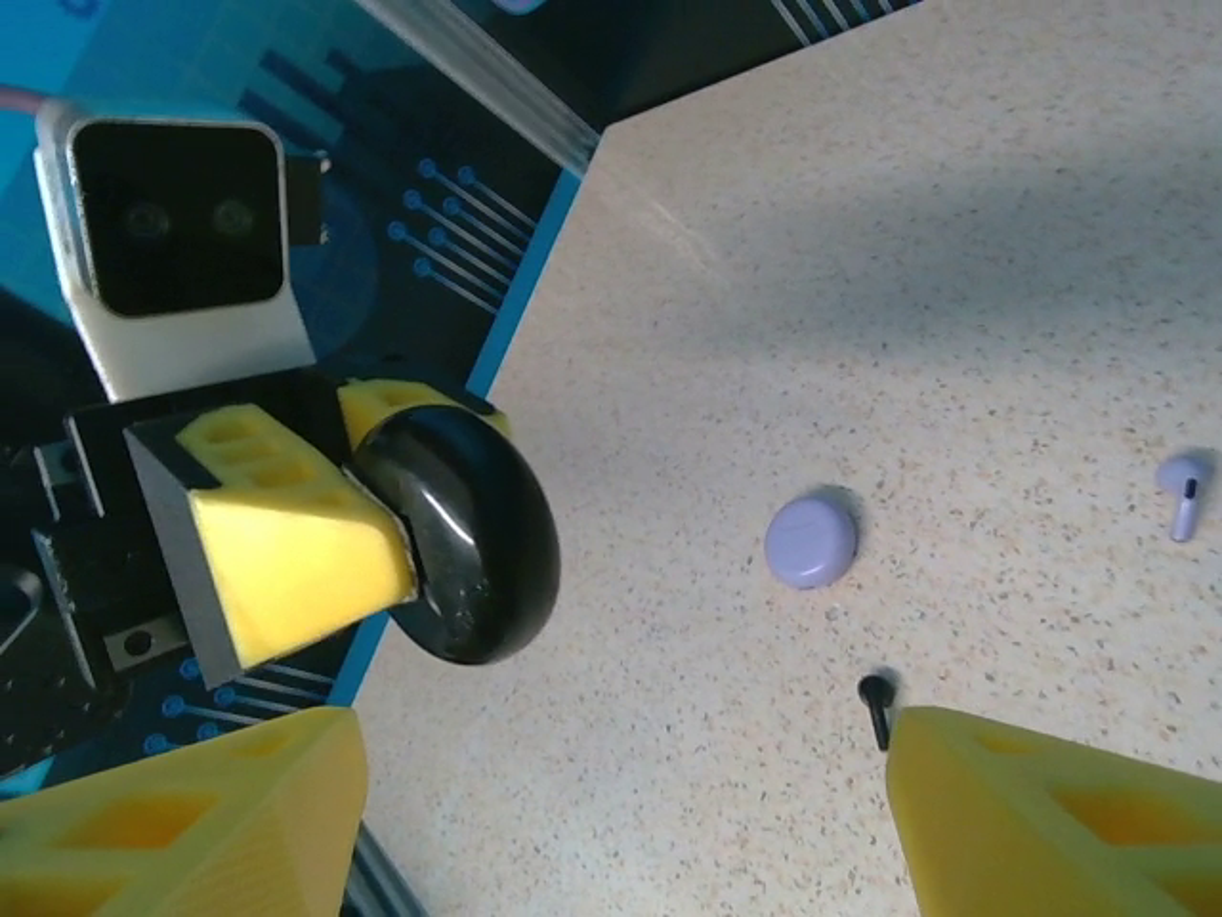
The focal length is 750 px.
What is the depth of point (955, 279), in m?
0.400
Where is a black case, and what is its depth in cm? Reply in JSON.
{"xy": [468, 535], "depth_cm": 12.2}
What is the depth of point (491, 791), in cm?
50.9
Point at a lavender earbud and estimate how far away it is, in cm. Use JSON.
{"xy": [1184, 491], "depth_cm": 27.6}
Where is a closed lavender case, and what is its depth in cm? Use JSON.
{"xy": [812, 539], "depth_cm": 37.9}
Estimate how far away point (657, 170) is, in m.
0.683
